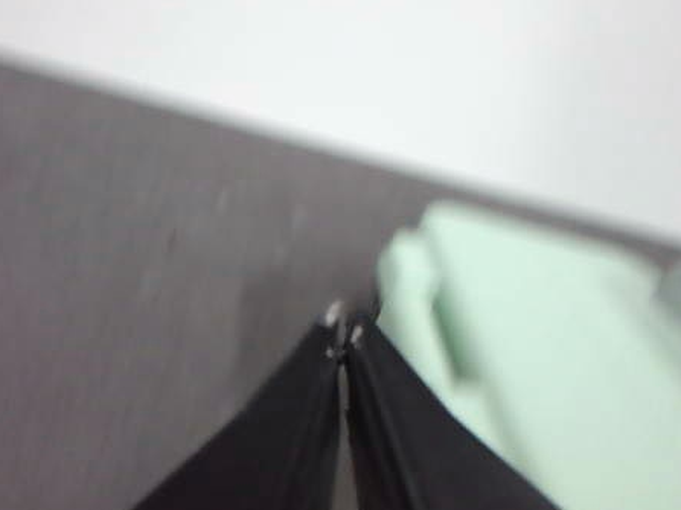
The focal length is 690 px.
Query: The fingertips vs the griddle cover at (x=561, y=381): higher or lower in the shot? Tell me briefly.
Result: The fingertips are higher in the shot.
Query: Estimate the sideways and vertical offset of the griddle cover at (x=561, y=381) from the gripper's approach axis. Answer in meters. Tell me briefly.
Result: It's 0.092 meters to the right and 0.117 meters down.
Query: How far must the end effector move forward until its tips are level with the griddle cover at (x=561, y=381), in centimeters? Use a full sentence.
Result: The approach-axis offset between the TCP and the griddle cover at (x=561, y=381) is 13.0 centimeters.
